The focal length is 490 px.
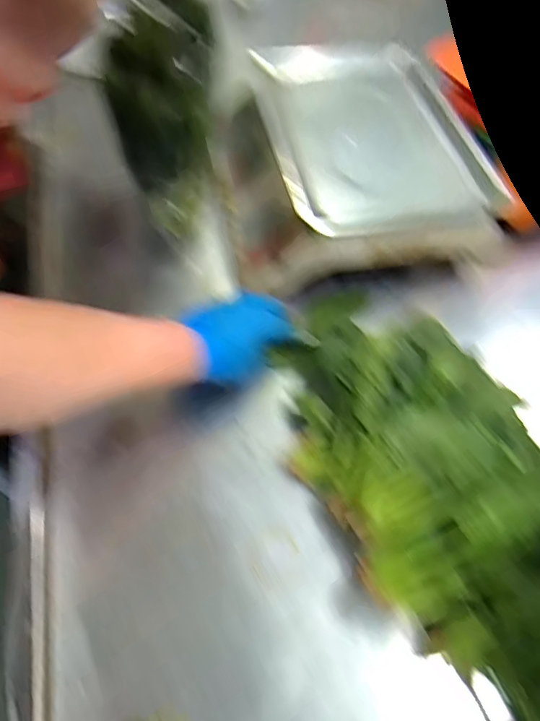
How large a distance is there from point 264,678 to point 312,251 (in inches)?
16.30

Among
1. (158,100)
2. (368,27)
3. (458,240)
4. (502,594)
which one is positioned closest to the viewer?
(502,594)

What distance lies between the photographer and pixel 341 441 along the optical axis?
46.5cm

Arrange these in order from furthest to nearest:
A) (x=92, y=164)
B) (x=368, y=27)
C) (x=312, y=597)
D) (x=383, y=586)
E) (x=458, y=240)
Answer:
(x=368, y=27) → (x=92, y=164) → (x=458, y=240) → (x=312, y=597) → (x=383, y=586)

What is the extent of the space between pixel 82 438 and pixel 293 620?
0.861 feet

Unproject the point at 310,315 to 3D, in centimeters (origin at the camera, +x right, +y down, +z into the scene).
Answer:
(4.9, -5.5, 60.2)

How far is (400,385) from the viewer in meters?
0.449

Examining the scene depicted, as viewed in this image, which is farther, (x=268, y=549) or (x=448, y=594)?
(x=268, y=549)

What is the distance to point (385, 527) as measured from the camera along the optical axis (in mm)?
421

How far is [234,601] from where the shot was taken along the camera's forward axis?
0.450m

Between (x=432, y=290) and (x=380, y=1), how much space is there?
93.6cm

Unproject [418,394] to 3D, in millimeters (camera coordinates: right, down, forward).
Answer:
(133, 31, 442)

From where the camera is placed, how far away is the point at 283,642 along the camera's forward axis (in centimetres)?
42.9

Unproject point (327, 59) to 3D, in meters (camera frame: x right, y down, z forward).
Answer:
(0.078, -0.406, 0.668)

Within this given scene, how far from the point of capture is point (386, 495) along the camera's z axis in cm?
42.6

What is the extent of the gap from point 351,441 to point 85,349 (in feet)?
0.810

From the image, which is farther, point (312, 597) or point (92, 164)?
point (92, 164)

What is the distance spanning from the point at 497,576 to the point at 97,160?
709 mm

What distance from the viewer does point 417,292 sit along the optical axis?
0.646 metres

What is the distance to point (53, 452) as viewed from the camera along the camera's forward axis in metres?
0.477

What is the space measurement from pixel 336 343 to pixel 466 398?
0.525 feet

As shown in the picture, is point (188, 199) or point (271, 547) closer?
point (271, 547)

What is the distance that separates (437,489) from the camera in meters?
0.414
